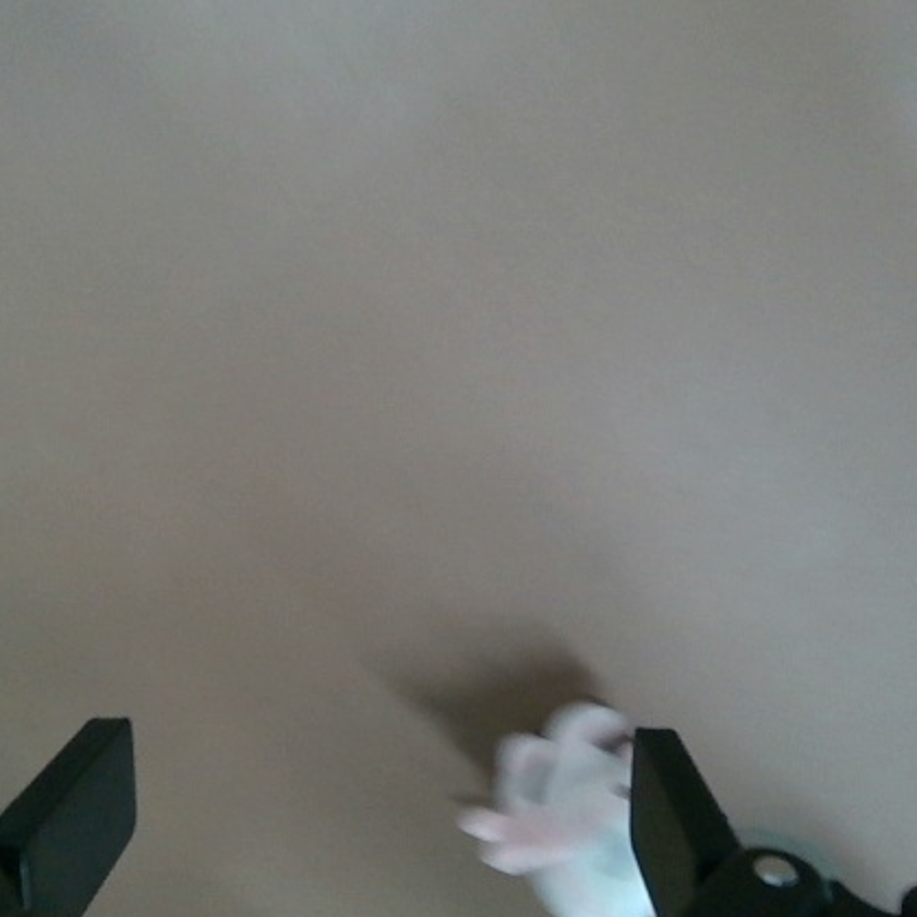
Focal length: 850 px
To be aimed dead at the pale dog plush near (x=573, y=841), I should move in my camera view down.
The gripper's remaining advance to be level with the pale dog plush near (x=573, y=841) is 373 mm.
Seen from the wrist camera, the pale dog plush near (x=573, y=841) is offset from the fingertips by 100 mm to the right.
